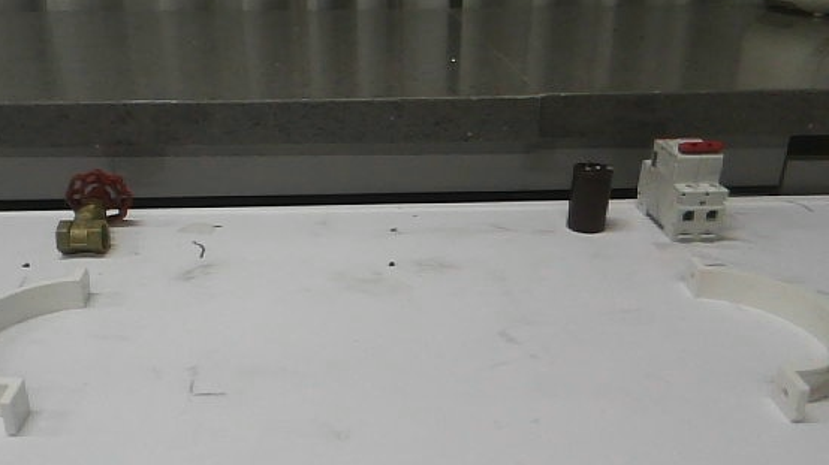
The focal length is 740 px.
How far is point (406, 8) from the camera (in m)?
1.259
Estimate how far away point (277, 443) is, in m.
0.366
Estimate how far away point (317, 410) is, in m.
0.390
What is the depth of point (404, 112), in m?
0.620
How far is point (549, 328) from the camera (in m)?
0.462
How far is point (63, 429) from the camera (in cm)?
37.8
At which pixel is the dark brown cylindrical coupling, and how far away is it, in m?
(588, 183), 0.576 m
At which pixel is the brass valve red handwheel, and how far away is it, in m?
(98, 196), 0.600 m
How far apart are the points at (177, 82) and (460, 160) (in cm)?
75.6
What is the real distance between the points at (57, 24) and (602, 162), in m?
0.984
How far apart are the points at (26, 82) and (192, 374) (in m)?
1.048
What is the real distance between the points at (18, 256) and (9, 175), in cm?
11.9
